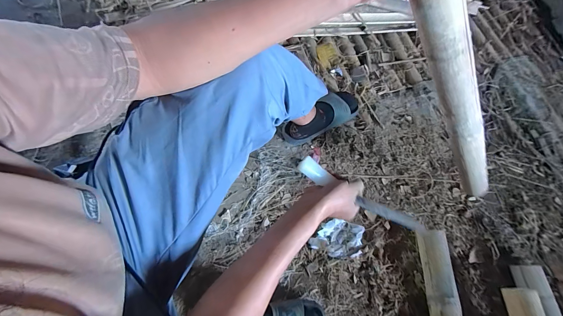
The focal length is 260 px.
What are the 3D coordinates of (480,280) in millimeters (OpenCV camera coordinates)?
(563, 347, 745)

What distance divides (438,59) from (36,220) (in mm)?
489

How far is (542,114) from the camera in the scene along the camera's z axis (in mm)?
1005

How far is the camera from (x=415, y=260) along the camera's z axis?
74.7 cm

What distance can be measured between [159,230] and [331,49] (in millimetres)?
903

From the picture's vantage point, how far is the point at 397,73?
102.2cm

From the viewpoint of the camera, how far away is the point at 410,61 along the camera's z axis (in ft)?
3.316

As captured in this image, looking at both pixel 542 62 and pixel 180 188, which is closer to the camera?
pixel 180 188

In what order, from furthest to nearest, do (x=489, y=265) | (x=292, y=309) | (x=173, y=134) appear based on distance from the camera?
(x=489, y=265)
(x=292, y=309)
(x=173, y=134)

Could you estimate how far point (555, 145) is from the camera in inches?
37.78

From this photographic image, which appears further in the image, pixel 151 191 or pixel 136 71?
pixel 151 191

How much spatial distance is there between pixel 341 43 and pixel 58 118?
0.999 m

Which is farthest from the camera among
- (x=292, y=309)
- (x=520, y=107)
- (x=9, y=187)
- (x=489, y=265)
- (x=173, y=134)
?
(x=520, y=107)

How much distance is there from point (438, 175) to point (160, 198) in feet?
2.742

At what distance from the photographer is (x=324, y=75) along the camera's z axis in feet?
3.237

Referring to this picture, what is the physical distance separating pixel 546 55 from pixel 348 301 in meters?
1.293

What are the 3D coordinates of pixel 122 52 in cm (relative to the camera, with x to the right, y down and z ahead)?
(-17.8, -11.8, 29.5)

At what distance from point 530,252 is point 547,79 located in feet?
2.391

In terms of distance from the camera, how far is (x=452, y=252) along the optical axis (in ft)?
2.537

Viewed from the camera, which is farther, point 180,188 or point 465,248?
point 465,248

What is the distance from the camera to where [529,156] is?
3.071 feet

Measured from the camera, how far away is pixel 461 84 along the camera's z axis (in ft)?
1.295

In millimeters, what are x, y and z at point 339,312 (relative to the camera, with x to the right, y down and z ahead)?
(152, 403, 690)
